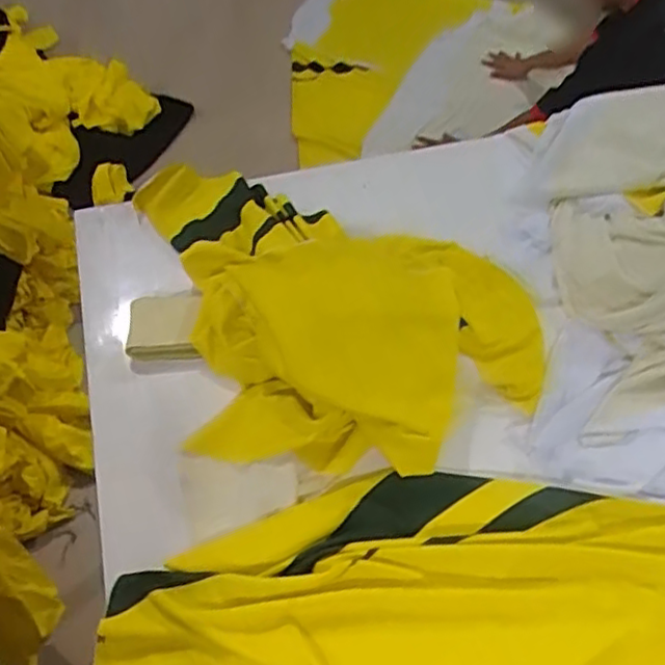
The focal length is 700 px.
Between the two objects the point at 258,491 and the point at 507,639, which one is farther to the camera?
the point at 258,491

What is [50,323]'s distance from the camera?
1697mm

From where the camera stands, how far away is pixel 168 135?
2677 mm

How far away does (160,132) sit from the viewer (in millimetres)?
2549

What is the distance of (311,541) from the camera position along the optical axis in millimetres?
611

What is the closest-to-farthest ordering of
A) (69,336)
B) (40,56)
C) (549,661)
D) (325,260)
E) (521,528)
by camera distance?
1. (549,661)
2. (521,528)
3. (325,260)
4. (40,56)
5. (69,336)

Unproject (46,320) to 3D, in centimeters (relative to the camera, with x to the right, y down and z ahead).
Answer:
(-69.0, -2.9, 168.9)

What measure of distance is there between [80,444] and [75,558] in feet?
0.778

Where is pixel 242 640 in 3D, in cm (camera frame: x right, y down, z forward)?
(-7.2, 24.7, 56.1)

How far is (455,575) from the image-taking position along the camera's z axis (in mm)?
595

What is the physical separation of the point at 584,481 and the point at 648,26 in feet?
5.180

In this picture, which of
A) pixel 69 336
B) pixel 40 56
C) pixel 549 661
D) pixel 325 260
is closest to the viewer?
pixel 549 661

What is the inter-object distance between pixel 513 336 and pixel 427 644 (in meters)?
0.324

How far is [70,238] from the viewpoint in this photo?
1.709 metres

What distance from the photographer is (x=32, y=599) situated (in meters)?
1.063

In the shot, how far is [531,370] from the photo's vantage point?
2.358ft

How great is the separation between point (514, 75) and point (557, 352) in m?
1.840

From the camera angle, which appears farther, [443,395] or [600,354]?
[600,354]

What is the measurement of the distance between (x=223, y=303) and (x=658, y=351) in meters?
0.442

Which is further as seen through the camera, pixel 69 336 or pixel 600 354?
pixel 69 336

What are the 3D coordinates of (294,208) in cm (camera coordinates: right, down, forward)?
(-4.7, -15.3, 86.6)

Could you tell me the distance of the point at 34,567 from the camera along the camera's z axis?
3.732ft

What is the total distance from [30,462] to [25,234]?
1.643 ft
